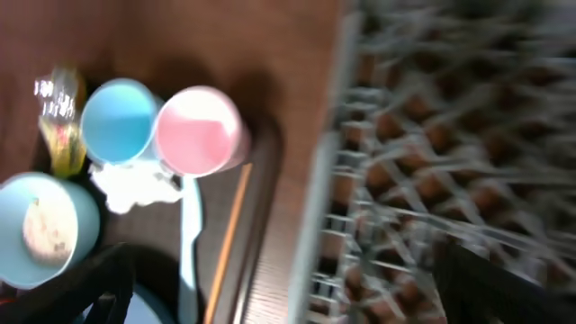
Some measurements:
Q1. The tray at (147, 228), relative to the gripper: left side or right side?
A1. left

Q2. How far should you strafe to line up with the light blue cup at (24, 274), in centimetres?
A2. left 29.1

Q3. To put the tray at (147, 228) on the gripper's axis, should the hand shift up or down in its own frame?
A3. down

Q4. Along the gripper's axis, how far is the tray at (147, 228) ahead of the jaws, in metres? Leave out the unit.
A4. 0.202

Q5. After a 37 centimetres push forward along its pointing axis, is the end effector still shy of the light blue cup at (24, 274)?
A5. nope

